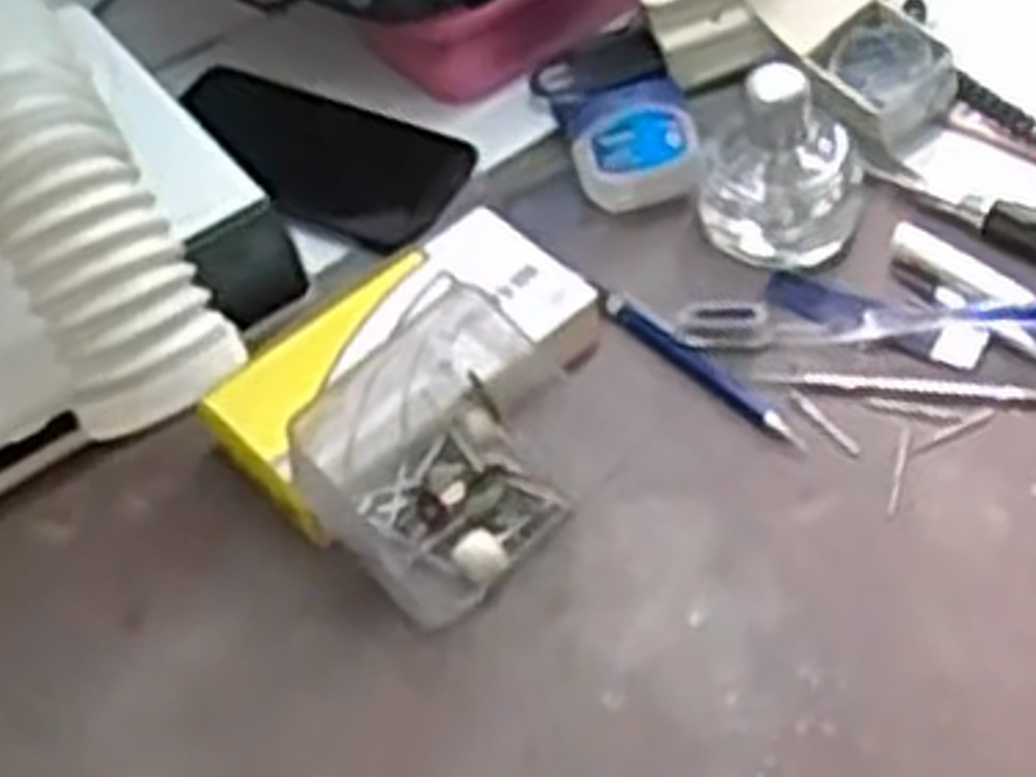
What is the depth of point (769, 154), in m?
0.815
